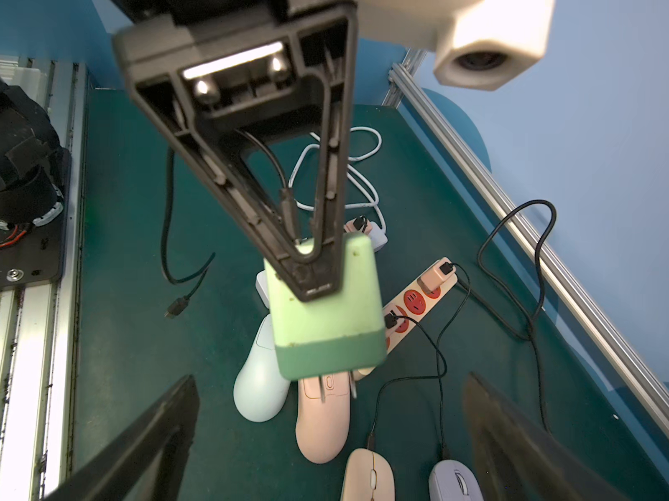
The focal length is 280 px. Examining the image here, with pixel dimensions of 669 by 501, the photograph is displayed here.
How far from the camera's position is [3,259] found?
12.03 inches

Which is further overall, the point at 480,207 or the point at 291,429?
the point at 480,207

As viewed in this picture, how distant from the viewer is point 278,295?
4.43 inches

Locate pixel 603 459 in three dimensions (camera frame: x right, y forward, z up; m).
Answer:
(0.412, 0.460, -0.299)

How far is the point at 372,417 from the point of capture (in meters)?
0.370

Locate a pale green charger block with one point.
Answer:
(325,312)

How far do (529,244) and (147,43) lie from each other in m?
0.659

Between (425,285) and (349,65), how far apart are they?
0.416 m

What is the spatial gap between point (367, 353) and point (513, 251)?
62.7 centimetres

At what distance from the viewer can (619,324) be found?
49.0 cm

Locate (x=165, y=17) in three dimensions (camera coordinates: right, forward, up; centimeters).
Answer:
(-4.9, 7.8, 6.4)

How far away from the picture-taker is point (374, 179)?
639mm

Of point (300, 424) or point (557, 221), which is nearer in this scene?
point (300, 424)

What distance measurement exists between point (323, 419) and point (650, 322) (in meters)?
0.527

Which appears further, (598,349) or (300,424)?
(598,349)

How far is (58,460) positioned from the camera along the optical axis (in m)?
0.248

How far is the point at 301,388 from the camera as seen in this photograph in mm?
332

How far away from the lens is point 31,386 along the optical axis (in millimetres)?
263
